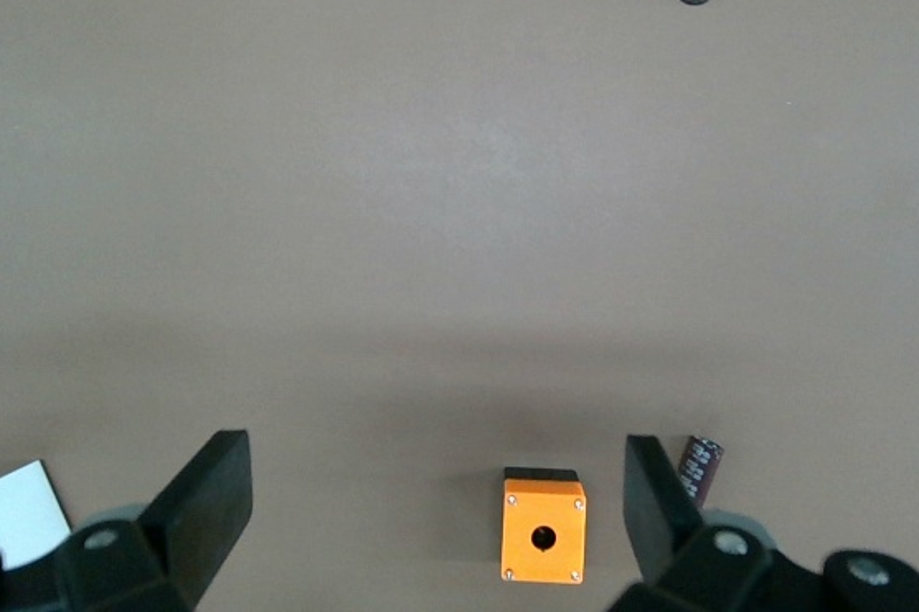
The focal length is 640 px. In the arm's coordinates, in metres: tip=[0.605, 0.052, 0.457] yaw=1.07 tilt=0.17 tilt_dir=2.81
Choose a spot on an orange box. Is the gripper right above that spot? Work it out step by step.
Orange box: pixel (545, 503)
Going straight down, the gripper lands at: (484, 302)
Gap right in the picture ≈ 0.053 m
Gap up in the picture ≈ -0.173 m
Picture right, in the arm's axes = (cos(yaw), sin(yaw)) = (cos(1.07), sin(1.07)) = (0.480, 0.877)
Picture up, in the arm's axes = (-sin(yaw), cos(yaw)) = (-0.877, 0.480)
Move = gap right × picture right + gap up × picture up = 0.053 × (0.480, 0.877) + (-0.173) × (-0.877, 0.480) = (0.177, -0.037) m
Goal = tip + move = (0.605, 0.052) + (0.177, -0.037) = (0.782, 0.015) m
Distance to move = √(0.177² + (-0.037)²) = 0.181 m
Lined up (within 0.02 m)? 0.181 ≥ 0.02, so no
